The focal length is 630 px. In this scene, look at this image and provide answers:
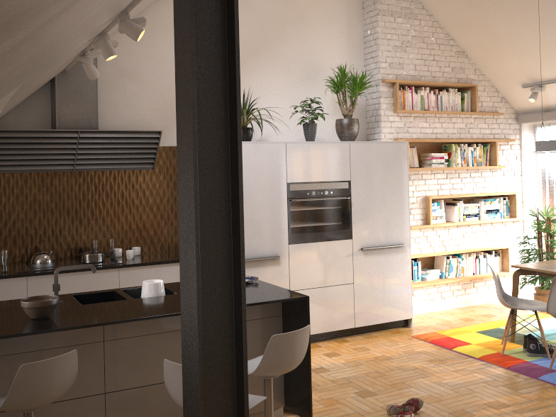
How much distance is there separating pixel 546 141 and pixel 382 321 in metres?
2.44

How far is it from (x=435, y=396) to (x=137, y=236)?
313 centimetres

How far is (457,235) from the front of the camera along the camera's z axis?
25.5 ft

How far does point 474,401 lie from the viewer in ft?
15.4

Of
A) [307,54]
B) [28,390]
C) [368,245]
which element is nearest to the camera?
[28,390]

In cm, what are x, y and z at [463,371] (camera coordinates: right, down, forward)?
(155, 136, 539)

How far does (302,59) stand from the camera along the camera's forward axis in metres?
7.01

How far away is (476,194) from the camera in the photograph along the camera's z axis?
25.6 feet

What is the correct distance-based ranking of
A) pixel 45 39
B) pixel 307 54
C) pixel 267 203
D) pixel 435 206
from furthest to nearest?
1. pixel 435 206
2. pixel 307 54
3. pixel 267 203
4. pixel 45 39

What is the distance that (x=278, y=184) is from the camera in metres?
6.05

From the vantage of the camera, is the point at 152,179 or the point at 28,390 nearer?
the point at 28,390

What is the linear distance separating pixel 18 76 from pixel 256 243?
364 centimetres

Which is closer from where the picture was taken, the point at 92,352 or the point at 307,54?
the point at 92,352

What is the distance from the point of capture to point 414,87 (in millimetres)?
7731

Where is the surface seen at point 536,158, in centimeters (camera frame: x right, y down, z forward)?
(329, -64, 802)

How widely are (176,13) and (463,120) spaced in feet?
21.8

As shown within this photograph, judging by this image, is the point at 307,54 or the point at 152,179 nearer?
the point at 152,179

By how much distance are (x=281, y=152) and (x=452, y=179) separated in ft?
8.85

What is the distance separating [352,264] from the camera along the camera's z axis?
648cm

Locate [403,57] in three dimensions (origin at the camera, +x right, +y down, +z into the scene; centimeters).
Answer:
(147, -178, 731)

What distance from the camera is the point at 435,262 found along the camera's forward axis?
25.9 ft

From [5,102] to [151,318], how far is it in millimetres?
1671

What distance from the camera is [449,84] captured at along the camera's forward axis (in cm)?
756
